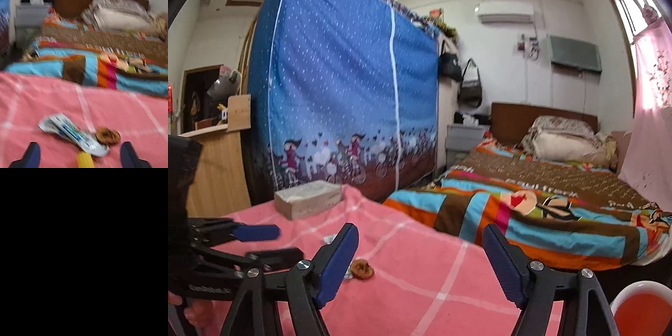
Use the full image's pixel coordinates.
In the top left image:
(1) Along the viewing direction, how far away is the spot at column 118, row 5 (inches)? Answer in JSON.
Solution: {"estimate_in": 72.4}
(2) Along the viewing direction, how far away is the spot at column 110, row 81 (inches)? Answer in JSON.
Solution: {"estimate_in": 21.9}
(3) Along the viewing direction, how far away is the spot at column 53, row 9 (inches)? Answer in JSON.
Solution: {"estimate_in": 78.2}
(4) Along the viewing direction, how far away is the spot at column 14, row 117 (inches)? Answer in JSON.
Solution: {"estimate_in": 7.6}
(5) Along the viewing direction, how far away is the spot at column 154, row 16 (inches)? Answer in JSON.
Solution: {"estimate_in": 77.9}
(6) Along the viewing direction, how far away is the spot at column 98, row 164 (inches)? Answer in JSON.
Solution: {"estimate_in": 5.9}
